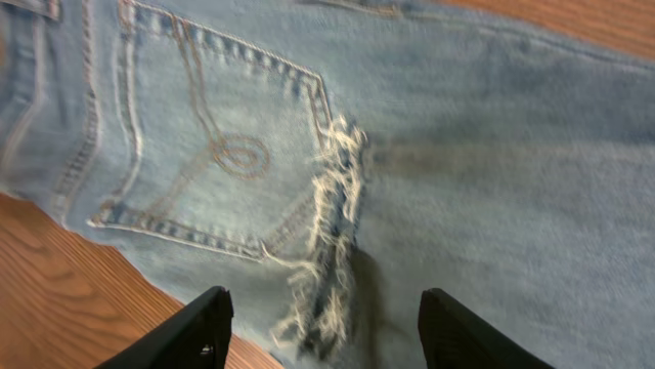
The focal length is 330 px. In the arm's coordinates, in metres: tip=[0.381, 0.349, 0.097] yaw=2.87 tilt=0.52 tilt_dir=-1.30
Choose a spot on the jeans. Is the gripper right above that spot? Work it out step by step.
Jeans: at (331, 155)
Spot straight below the gripper: (375, 244)
Error right in the image ≈ -0.026 m
Error up in the image ≈ 0.052 m
Image right, in the arm's axes = (cos(yaw), sin(yaw)) = (cos(2.87), sin(2.87)) = (-0.963, 0.268)
Image up, in the arm's axes = (-sin(yaw), cos(yaw)) = (-0.268, -0.963)
Move = error right × image right + error up × image up = -0.026 × (-0.963, 0.268) + 0.052 × (-0.268, -0.963) = (0.011, -0.057) m
New position = tip + move = (0.381, 0.349) + (0.011, -0.057) = (0.392, 0.292) m
Length of the move = √(0.011² + (-0.057)²) = 0.058 m
Lined up (within 0.02 m)? 0.058 ≥ 0.02, so no
